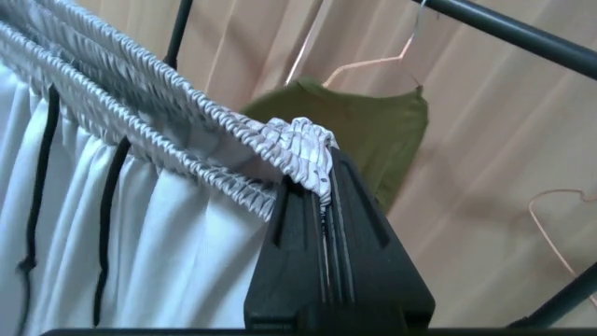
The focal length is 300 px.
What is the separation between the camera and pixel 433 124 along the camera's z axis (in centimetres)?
59.6

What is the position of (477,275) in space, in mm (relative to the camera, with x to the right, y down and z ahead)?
(400, 238, 680)

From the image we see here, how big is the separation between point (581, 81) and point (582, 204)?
21.8 centimetres

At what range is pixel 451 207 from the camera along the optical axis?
0.646 meters

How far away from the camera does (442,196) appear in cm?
64.6

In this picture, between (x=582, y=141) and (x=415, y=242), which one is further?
(x=415, y=242)

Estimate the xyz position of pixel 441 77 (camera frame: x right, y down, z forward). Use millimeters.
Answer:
(261, -170, 554)

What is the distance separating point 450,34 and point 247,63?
42.3 centimetres

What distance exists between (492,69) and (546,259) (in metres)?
0.395

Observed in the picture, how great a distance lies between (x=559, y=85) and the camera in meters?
0.501

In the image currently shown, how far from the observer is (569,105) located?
1.650 feet

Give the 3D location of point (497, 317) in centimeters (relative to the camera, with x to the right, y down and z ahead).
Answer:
(44.8, 33.3, 68.2)

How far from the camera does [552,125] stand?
1.709 feet

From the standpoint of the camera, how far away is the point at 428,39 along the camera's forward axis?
54.0 centimetres

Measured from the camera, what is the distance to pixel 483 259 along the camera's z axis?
66.0 centimetres

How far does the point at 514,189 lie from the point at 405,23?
0.378 meters

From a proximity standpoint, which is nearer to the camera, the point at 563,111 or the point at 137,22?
the point at 563,111

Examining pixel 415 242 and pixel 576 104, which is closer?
pixel 576 104

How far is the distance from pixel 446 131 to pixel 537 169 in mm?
171

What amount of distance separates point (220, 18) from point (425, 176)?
1.987 ft

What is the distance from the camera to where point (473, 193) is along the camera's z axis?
619mm
